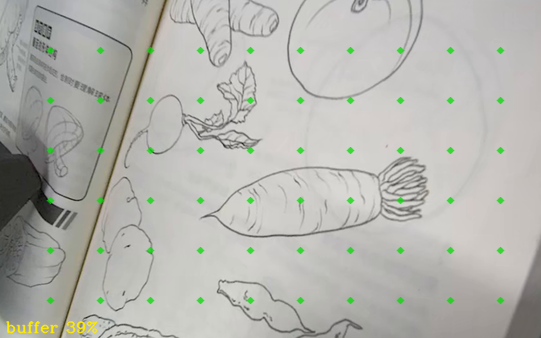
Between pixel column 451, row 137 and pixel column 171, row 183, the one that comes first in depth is pixel column 451, row 137.
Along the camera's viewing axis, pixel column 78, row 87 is 20.5cm out.
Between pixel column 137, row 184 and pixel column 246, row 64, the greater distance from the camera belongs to pixel column 137, row 184.
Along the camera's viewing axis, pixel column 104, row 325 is 18.4cm out.
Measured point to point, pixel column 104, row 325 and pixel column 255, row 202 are 9.2cm apart.
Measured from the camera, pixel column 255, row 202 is 14.7cm away.
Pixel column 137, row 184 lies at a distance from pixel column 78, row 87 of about 5.0cm.
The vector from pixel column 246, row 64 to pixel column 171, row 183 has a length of 5.2cm.
